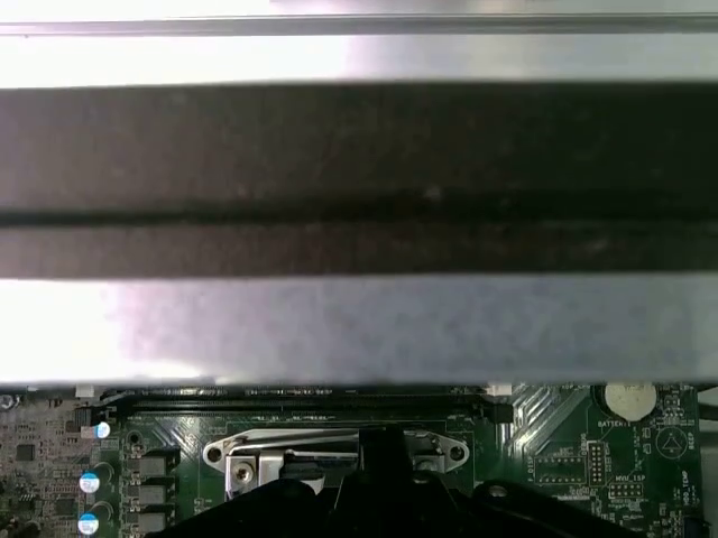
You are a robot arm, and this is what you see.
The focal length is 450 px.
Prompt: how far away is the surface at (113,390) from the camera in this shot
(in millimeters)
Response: Approx. 165 millimeters

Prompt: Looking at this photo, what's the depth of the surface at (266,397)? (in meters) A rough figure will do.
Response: Approx. 0.17 meters

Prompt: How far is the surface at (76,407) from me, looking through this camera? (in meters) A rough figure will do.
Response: Approx. 0.16 meters

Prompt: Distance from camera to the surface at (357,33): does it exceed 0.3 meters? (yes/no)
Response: No

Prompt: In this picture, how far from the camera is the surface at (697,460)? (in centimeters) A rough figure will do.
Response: Approx. 17 centimeters

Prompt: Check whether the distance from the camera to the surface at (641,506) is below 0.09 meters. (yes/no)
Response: No

